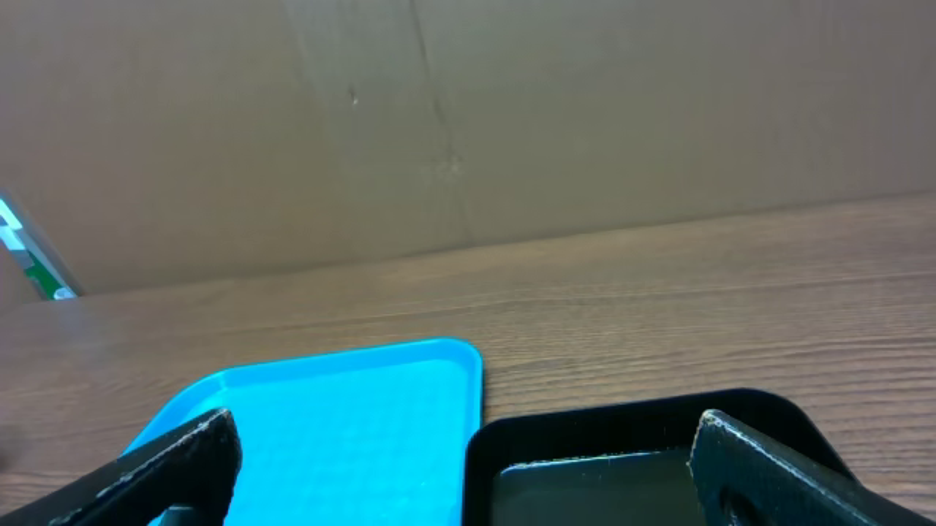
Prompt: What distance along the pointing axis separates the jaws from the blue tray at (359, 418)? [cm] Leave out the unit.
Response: 22.8

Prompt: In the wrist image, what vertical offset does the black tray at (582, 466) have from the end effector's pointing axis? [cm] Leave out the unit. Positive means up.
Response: -17.0

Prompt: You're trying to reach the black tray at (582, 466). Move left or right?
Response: right

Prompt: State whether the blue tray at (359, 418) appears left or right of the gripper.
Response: left

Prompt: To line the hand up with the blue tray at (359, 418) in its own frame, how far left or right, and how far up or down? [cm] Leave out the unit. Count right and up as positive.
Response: (-8.7, -20.8)

